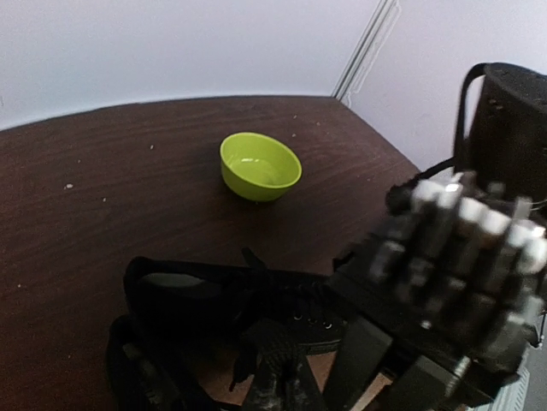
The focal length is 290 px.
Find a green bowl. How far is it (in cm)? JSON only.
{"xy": [260, 165], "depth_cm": 42.2}
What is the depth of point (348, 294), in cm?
11.3
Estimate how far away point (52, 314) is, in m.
0.197
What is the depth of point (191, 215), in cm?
33.8
